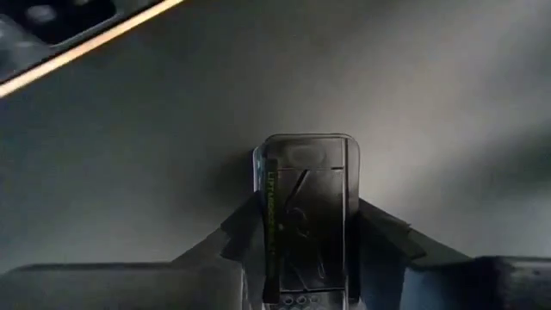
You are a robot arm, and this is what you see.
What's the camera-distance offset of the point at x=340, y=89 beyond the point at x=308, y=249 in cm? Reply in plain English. Behind the point at x=308, y=249, at a greater camera distance, sits the point at x=340, y=89, by 10.7 cm.
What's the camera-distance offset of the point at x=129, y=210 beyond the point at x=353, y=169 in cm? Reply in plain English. Behind the point at x=353, y=169, at a greater camera distance, sits the point at x=129, y=210, by 7.9 cm.
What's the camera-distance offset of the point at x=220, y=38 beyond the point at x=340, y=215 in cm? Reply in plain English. Behind the point at x=340, y=215, at a greater camera distance, sits the point at x=220, y=38, by 9.2 cm.
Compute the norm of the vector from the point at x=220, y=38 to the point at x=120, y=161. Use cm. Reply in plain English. The Euclidean distance from the point at x=220, y=38 to the point at x=120, y=161 measures 9.6 cm.
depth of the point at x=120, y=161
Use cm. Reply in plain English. The point at x=120, y=161 is at a depth of 16.2 cm.
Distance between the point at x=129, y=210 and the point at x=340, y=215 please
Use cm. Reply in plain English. The direct distance between the point at x=129, y=210 and the point at x=340, y=215 works out to 13.3 cm.
